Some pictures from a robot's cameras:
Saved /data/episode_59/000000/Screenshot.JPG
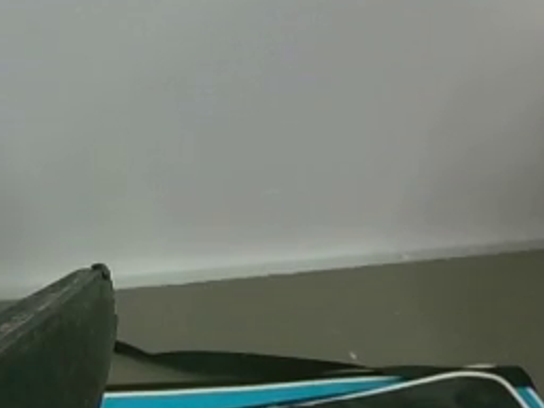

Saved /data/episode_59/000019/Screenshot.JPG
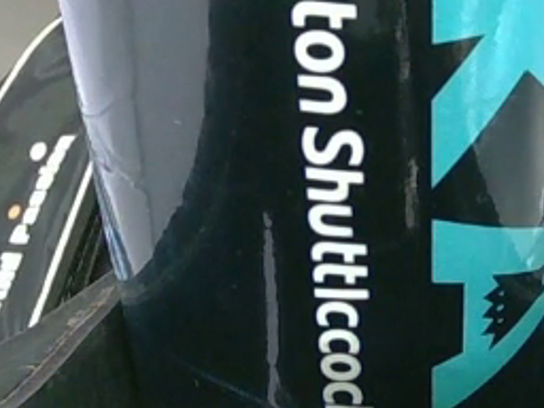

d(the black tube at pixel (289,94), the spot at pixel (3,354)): 5 cm
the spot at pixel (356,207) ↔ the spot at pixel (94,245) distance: 39 cm
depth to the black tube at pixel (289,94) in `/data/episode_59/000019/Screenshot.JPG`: 8 cm
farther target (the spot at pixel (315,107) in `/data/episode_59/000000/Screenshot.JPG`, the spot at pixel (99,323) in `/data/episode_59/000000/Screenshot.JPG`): the spot at pixel (315,107) in `/data/episode_59/000000/Screenshot.JPG`
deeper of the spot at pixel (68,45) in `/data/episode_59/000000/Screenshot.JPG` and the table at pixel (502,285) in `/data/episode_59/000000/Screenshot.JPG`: the table at pixel (502,285) in `/data/episode_59/000000/Screenshot.JPG`
